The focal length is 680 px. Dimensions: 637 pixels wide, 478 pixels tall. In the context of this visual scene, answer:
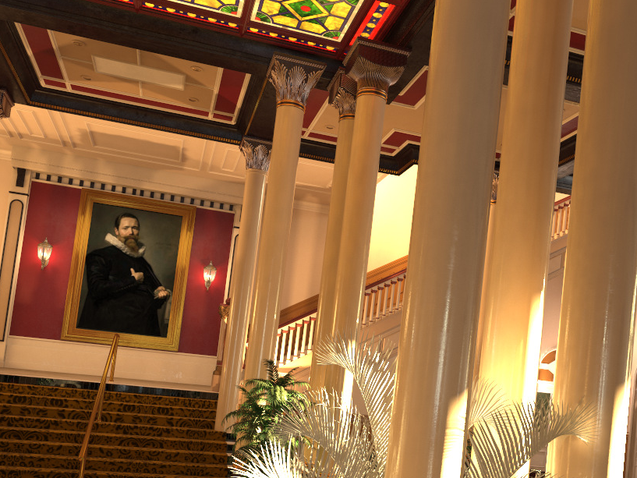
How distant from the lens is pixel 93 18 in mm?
8744

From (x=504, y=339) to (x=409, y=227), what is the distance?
14194 millimetres

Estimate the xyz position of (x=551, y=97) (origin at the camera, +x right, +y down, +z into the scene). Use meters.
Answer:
(1.39, -0.84, 4.13)

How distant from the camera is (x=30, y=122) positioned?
45.8ft

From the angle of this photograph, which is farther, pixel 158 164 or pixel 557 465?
pixel 158 164

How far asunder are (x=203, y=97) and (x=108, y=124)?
9.97ft

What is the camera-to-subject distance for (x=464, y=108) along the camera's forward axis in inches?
120

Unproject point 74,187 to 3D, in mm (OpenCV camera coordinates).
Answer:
(-5490, -1106, 16018)

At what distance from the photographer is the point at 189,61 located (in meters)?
10.1

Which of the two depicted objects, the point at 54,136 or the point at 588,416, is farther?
the point at 54,136

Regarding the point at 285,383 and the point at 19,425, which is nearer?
the point at 285,383

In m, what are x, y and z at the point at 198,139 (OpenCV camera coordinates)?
(-2.33, -1.87, 13.73)

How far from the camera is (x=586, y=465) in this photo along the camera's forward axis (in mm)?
2926

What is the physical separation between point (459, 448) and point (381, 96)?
6.02 meters

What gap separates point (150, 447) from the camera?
1041 cm

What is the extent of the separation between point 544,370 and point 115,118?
12948 mm

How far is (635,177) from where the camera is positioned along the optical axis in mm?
3197

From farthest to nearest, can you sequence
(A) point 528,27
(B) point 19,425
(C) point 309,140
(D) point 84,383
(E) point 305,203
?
1. (E) point 305,203
2. (C) point 309,140
3. (D) point 84,383
4. (B) point 19,425
5. (A) point 528,27

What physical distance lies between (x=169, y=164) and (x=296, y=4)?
7997mm

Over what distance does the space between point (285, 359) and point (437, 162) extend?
44.7 ft

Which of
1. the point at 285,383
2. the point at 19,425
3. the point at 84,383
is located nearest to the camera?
the point at 285,383

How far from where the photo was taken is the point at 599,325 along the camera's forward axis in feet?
10.0

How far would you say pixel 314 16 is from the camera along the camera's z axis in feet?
27.7
